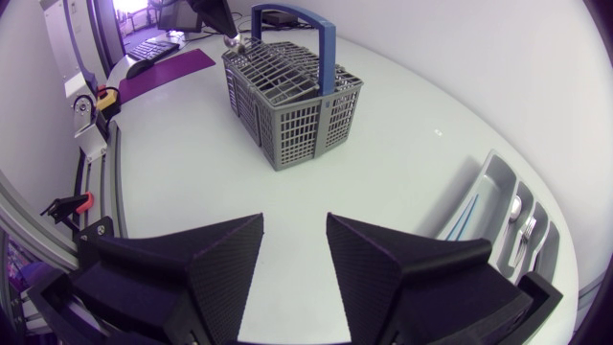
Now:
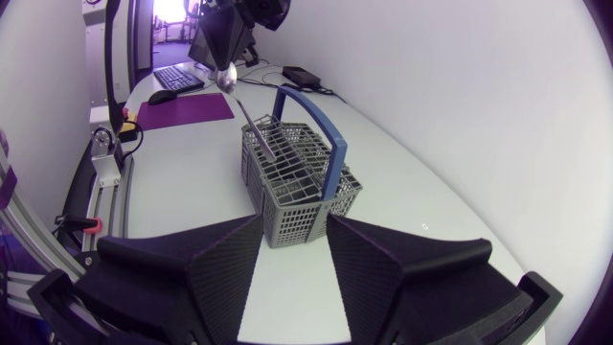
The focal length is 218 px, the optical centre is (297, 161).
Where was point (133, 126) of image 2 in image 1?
[114, 98]
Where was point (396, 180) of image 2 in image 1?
[396, 91]
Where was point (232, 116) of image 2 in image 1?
[213, 63]
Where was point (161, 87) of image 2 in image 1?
[136, 61]
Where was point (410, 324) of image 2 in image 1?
on the gripper
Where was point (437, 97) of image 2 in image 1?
[420, 8]
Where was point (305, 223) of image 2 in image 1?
[308, 130]
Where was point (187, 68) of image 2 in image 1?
[159, 39]
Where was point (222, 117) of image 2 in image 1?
[203, 66]
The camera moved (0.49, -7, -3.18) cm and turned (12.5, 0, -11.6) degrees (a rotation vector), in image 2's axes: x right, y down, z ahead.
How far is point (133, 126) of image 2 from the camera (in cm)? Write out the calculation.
Match in image 1: (114, 98)
Lens distortion: too large to triangulate
Depth by eye ≈ 48.4 cm
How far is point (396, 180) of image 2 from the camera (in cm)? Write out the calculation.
Match in image 1: (396, 91)
Lens distortion: too large to triangulate
Depth by eye ≈ 58.1 cm
